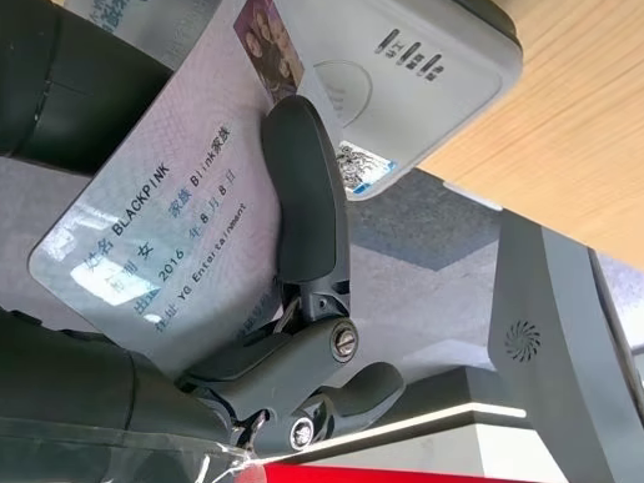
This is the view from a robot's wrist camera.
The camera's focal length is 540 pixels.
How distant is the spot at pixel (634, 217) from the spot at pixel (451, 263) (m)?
~1.66 m

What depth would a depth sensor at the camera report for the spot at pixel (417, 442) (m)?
~3.14 m

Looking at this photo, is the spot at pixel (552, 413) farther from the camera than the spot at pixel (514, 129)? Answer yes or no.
Yes

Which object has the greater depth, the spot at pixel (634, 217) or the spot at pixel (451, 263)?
The spot at pixel (451, 263)

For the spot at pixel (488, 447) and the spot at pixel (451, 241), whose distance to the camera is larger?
The spot at pixel (488, 447)

